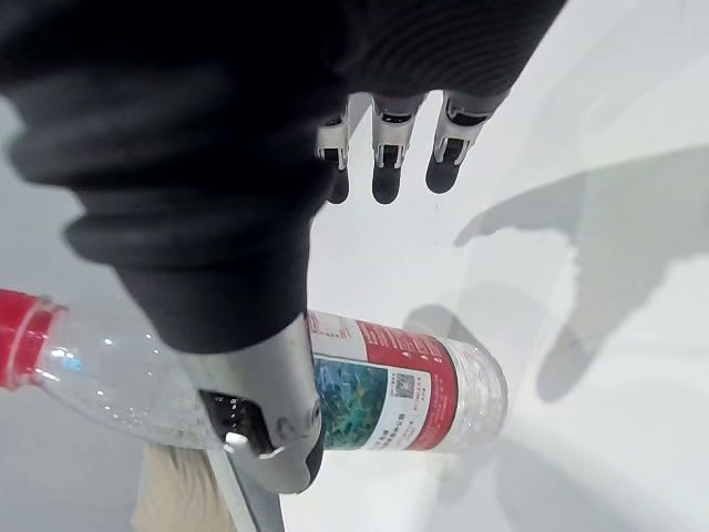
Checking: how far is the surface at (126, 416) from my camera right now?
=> Maybe 0.109 m.
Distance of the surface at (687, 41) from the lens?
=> Roughly 0.126 m.
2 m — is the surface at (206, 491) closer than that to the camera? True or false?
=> true
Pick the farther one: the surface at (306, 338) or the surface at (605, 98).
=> Farther: the surface at (605, 98)
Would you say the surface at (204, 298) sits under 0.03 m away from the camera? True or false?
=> false
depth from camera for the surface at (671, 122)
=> Close to 0.122 m.
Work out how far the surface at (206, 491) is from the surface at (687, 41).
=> I get 1.010 m.
